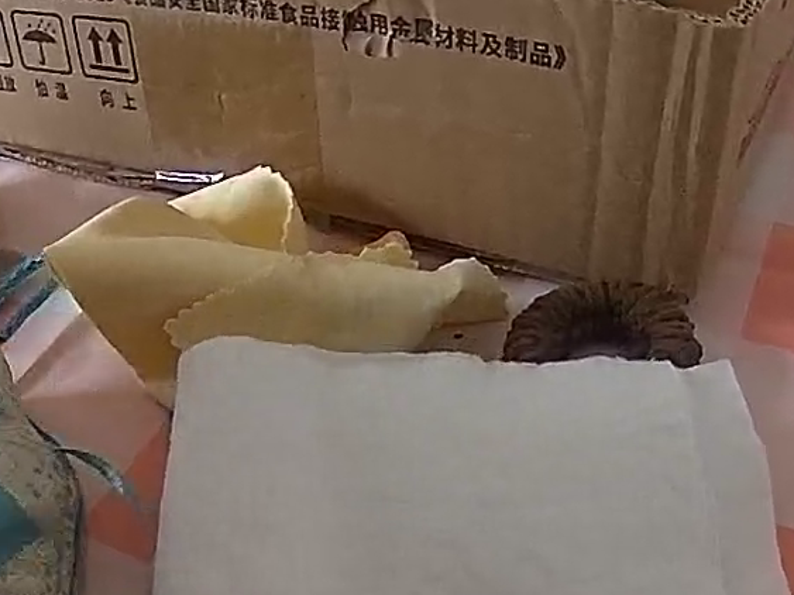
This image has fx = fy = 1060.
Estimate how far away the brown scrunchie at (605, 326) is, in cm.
24.6
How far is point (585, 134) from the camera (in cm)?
22.7
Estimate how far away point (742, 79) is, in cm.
21.1
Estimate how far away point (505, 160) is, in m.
0.240
